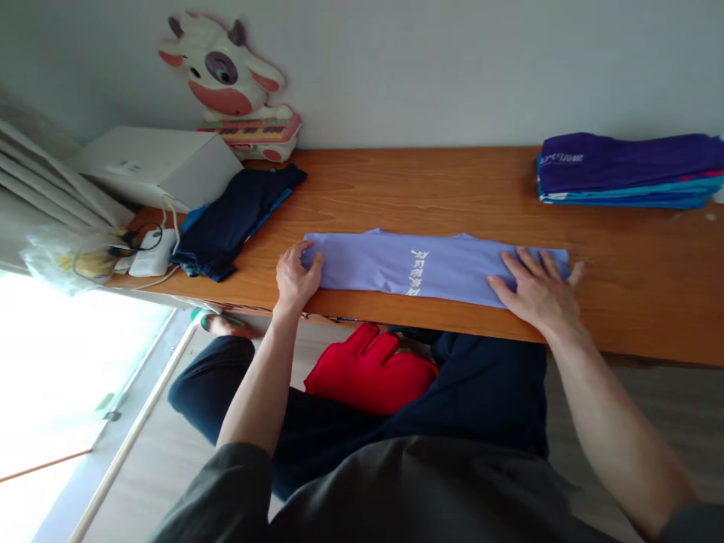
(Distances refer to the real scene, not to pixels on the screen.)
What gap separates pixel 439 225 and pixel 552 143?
0.310m

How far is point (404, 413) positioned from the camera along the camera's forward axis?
0.477 metres

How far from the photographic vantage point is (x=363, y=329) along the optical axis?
2.257 ft

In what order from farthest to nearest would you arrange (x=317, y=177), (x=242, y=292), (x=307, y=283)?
(x=317, y=177), (x=242, y=292), (x=307, y=283)

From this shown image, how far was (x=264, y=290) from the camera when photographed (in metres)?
0.464

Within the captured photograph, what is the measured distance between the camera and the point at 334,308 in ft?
1.390

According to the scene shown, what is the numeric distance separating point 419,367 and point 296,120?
2.790 feet

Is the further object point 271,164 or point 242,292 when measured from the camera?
point 271,164

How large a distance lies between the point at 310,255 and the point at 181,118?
713 mm

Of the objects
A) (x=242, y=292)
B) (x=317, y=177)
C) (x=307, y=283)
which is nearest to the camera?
(x=307, y=283)

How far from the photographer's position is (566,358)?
0.330 m

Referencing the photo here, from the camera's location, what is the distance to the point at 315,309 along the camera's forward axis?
0.427 meters

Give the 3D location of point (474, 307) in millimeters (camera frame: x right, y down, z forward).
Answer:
(188, 81, 404)

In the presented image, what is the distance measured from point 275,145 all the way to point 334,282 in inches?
19.00

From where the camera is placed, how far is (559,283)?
38.3cm

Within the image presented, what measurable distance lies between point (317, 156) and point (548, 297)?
2.185ft

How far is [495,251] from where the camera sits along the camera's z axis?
0.442 metres

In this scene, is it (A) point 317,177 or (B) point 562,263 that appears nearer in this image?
(B) point 562,263

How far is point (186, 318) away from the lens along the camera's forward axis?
1051mm

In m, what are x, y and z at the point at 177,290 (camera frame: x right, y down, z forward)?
(-0.402, 0.055, 0.487)

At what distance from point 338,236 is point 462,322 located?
12.16 inches

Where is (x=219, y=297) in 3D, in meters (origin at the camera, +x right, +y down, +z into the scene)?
(-0.304, 0.074, 0.480)

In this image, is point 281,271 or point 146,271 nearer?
point 281,271
